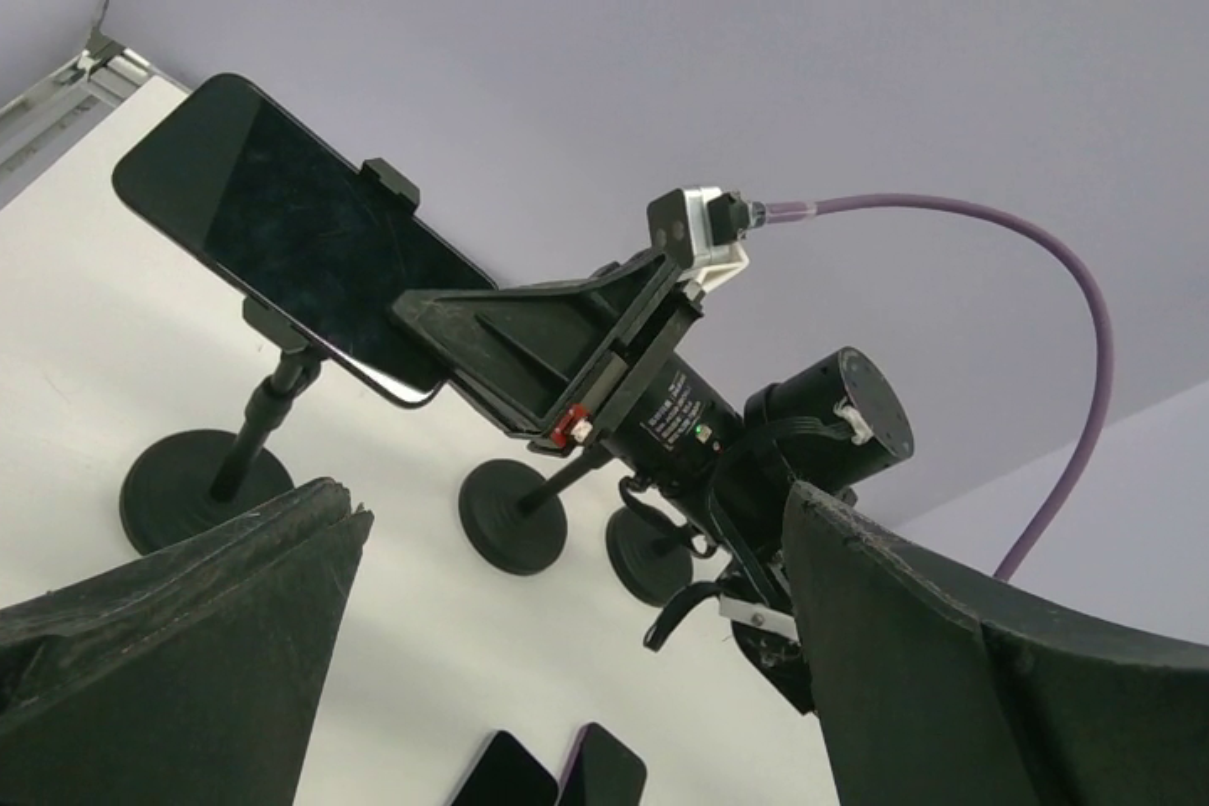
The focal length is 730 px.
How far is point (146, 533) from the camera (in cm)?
45.5
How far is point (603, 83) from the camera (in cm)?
68.2
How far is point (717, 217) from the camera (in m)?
0.350
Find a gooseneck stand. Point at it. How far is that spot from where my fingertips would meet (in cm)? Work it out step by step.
Where the fingertips would meet: at (565, 492), depth ≈ 14.9 cm
Gooseneck stand: at (512, 511), depth ≈ 65.7 cm
Ahead = object depth - fingertip depth = 65.7 - 14.9 = 50.8 cm
Right of the fingertips ≈ -6.4 cm
Down from the fingertips ≈ 7.4 cm
Total distance = sqrt(ahead^2 + right^2 + down^2) = sqrt(50.8^2 + (-6.4)^2 + 7.4^2) = 51.7 cm
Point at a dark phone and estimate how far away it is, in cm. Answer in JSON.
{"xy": [507, 768], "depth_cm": 53.3}
